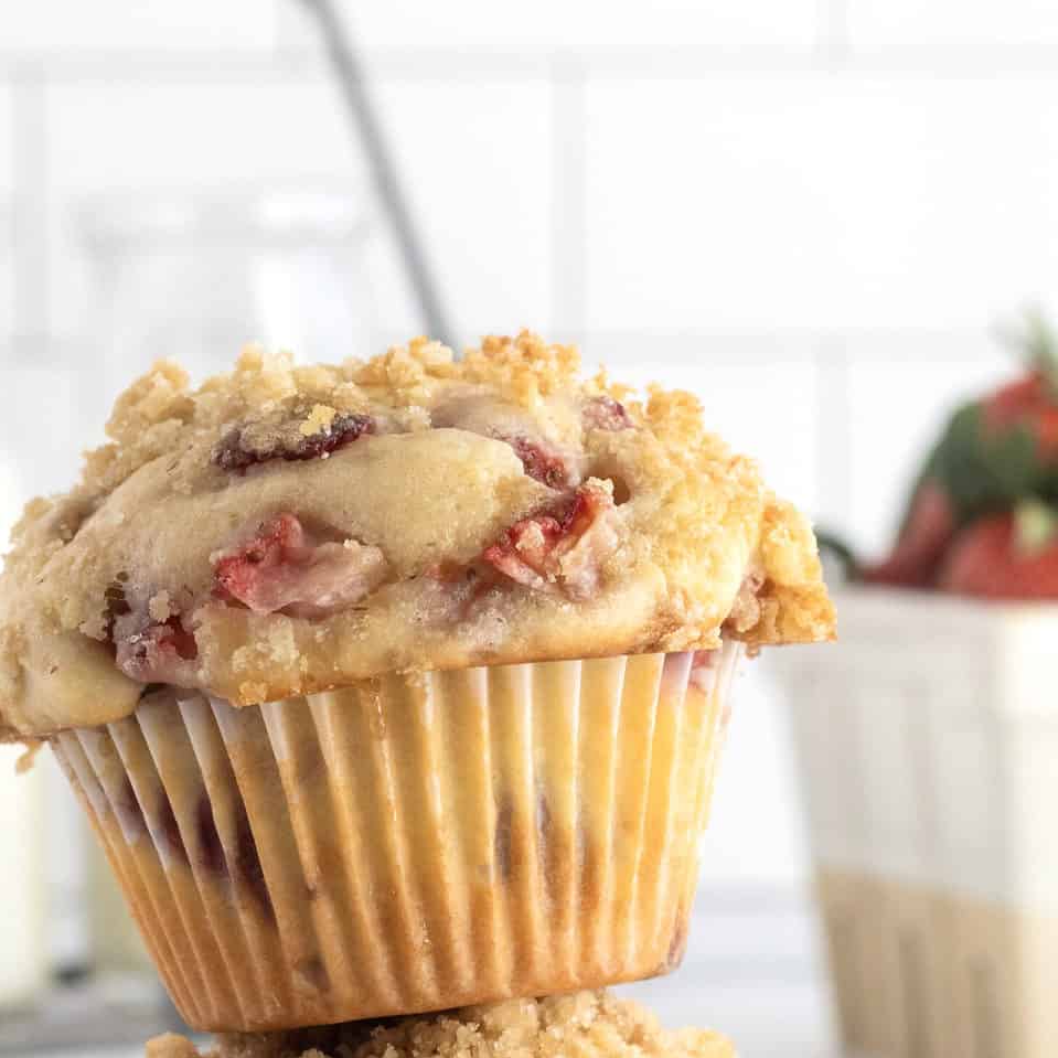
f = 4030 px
What distance separates the surface at column 313, row 648 from the camera?
0.382 m.
How far off is the pleated paper muffin liner at column 409, row 833 from whoever took this picture?
0.401 m.
Find the distance between the surface at column 647, row 816 and the camera.
0.409 m.
How far away from the viewer does the surface at column 307, row 1040 sit?
0.413 m.
Looking at this photo, what's the depth of the surface at column 564, row 873?
0.405 m.
Find the distance between the pleated paper muffin liner at column 409, row 833 and the surface at column 647, row 816.
0.025 m.
